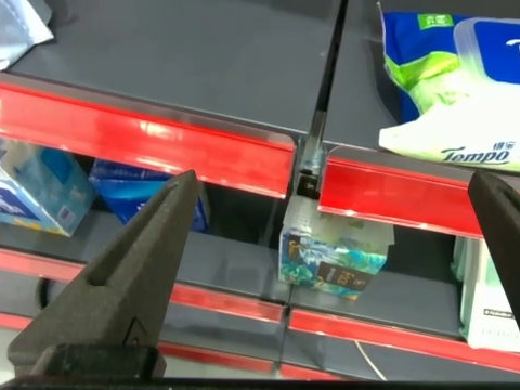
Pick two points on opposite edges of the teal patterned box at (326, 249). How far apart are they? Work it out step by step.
Actual size ≈ 13.6 cm
Endpoints: (282, 235), (380, 267)
Apparent size = √((380 - 282)² + (267 - 235)²) = 103 px
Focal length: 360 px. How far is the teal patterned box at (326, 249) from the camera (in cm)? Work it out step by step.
Distance = focal length × actual size / apparent size = 360 × 13.6 / 103 = 47.5 cm
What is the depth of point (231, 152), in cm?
24.3
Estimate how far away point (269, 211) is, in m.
0.67
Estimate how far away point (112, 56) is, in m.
0.26
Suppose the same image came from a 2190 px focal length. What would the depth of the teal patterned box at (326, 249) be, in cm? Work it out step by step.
Distance = focal length × actual size / apparent size = 2190 × 13.6 / 103 = 289.2 cm
